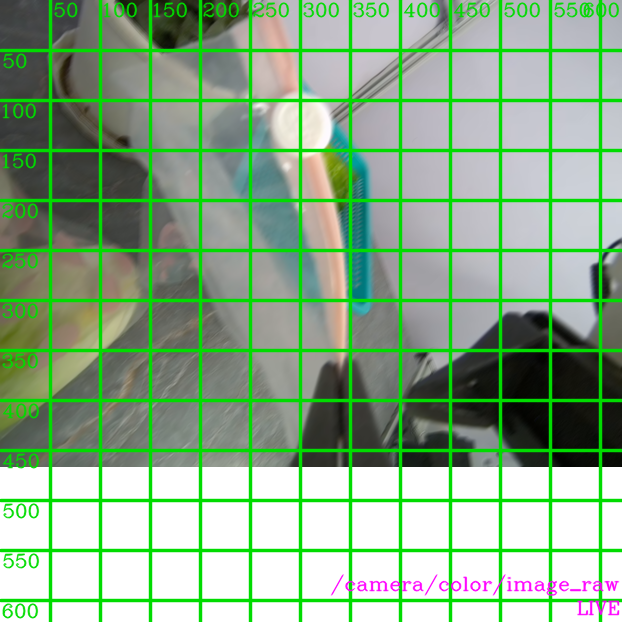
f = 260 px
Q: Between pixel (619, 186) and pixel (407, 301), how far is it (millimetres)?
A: around 513 mm
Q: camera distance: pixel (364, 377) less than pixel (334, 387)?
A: nope
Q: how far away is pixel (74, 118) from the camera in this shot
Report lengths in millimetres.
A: around 290 mm
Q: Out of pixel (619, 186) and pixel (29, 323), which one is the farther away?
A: pixel (619, 186)
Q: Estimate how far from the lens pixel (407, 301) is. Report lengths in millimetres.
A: around 743 mm
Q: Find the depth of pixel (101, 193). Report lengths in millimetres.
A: around 292 mm
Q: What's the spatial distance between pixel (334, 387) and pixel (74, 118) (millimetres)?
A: around 361 mm
